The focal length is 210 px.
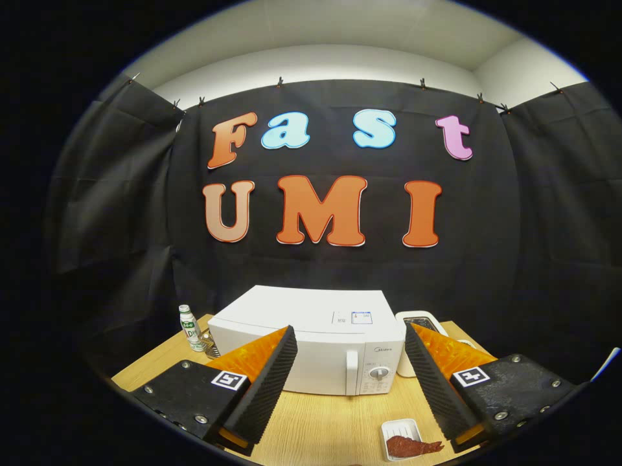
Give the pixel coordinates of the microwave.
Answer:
(310,345)

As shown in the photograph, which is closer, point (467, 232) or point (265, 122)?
point (467, 232)

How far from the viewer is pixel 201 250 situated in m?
0.938

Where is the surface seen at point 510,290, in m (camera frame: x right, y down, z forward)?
(0.903, 0.302, 0.618)

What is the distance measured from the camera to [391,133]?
74.1 cm

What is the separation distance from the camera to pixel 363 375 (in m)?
0.318

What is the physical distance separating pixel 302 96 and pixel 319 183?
0.538 metres

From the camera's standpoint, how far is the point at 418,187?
0.735 m

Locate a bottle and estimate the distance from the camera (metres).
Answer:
(189, 329), 0.515 metres

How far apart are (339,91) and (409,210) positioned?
720mm

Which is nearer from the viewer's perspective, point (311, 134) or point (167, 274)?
point (311, 134)

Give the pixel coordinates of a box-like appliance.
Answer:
[420,324]

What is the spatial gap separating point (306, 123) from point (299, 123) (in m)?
0.035

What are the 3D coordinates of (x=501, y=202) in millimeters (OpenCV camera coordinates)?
(816, -169, 642)

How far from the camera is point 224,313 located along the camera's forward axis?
0.412 m

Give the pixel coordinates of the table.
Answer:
(322, 421)

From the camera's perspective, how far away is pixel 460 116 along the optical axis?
67.9cm

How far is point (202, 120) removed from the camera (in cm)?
92.9

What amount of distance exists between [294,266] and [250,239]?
0.748 ft

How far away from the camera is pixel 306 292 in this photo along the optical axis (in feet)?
1.819
